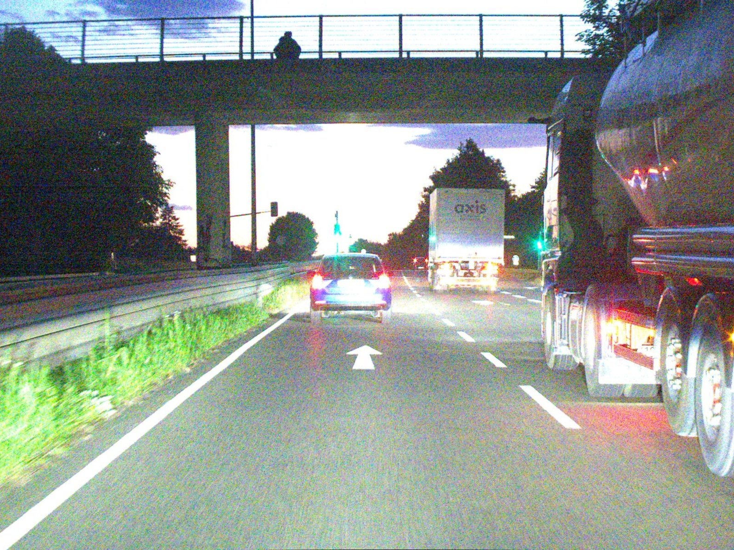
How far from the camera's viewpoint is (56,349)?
46.2ft

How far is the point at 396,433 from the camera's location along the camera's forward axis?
12574 mm

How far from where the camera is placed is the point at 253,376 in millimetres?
18006

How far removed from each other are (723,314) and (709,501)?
1.59 meters

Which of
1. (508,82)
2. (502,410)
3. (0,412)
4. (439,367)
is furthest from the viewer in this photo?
(508,82)

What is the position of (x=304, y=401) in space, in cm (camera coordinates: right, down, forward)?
(-60, 120, 1509)

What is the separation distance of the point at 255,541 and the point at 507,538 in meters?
1.30

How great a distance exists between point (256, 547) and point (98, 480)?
2392 mm

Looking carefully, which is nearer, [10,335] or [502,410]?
[10,335]

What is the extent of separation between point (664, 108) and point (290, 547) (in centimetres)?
606

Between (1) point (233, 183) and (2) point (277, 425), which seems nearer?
(2) point (277, 425)

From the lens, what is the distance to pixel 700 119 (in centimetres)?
1112

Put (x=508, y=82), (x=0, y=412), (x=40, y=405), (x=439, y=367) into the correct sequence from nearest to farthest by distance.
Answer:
1. (x=0, y=412)
2. (x=40, y=405)
3. (x=439, y=367)
4. (x=508, y=82)

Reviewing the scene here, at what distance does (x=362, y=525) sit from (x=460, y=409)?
5926mm

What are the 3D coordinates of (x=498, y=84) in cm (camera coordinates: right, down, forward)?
(302, -436, 3600)

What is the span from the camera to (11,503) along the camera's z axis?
9046 millimetres

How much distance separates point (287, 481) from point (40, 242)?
230 feet

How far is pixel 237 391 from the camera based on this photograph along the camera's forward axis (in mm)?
16110

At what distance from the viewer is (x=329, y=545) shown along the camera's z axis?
791 cm

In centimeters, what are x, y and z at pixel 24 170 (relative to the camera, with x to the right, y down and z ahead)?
(-1669, -505, 7661)

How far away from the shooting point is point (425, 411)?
14282 millimetres

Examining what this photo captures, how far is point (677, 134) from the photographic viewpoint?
12.0 meters

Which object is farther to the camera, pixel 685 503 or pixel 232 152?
pixel 232 152
